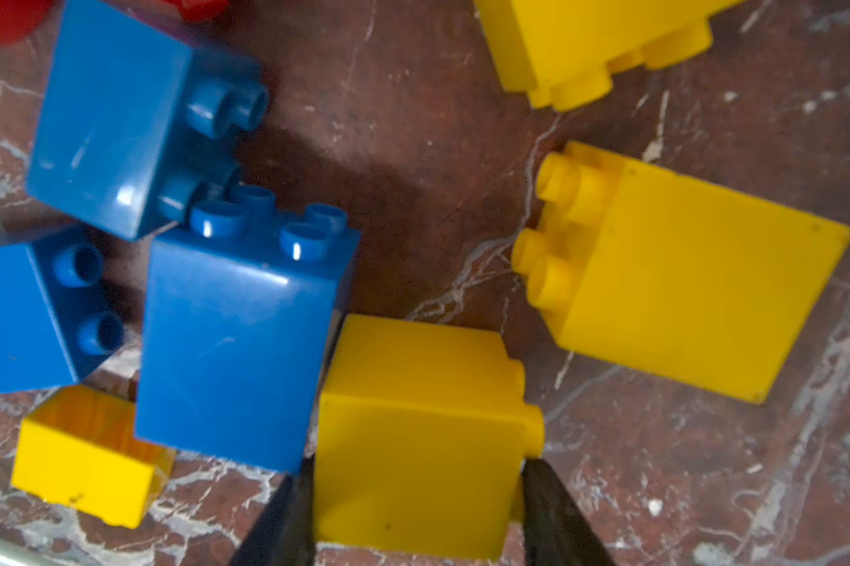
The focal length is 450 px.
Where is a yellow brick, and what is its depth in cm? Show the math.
Position in the image: (417, 414)
Endpoints: (317, 426), (541, 454)
Span in the image = √((541 - 317)² + (454 - 426)²) = 226 px
Physical span ≈ 4.3 cm
Distance = focal length · physical span / span in the image = 450 · 4.3 / 226 = 8.6 cm
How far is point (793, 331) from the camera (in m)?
0.075
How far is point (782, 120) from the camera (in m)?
0.097
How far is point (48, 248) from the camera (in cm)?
9.7
